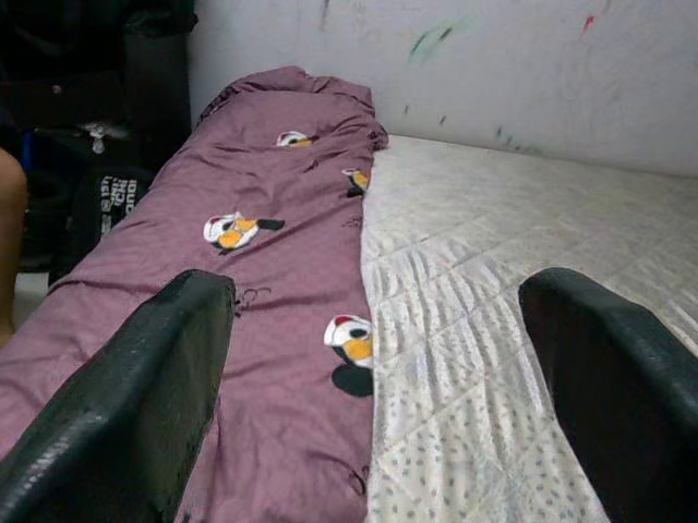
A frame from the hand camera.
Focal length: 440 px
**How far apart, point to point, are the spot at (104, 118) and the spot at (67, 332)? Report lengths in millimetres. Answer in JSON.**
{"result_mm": 708}

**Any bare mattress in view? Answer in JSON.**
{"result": true}

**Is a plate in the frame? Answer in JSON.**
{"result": false}

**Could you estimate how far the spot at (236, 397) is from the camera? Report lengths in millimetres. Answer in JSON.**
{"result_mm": 478}

